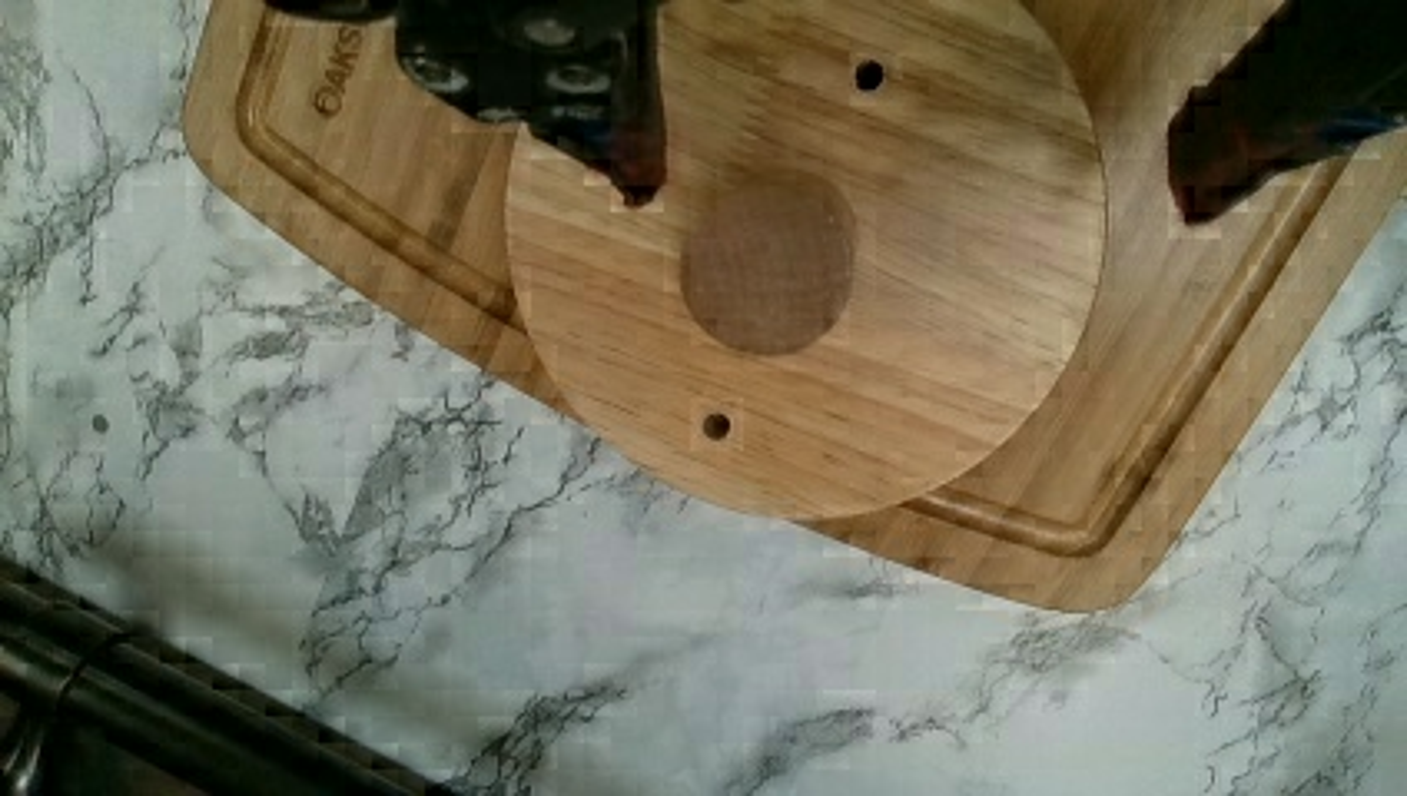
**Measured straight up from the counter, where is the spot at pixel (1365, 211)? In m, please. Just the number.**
0.02

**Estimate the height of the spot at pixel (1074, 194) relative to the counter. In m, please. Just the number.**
0.06

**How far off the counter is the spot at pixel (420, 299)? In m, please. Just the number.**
0.02

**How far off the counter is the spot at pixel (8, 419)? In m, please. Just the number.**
0.00

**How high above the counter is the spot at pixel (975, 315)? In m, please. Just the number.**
0.05

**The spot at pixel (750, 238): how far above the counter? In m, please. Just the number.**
0.11

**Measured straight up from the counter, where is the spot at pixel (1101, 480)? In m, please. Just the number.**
0.02

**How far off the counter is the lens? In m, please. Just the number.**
0.29

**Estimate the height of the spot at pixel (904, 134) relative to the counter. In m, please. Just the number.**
0.06

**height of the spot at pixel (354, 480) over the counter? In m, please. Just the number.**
0.00

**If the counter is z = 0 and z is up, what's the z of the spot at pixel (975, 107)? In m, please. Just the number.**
0.06

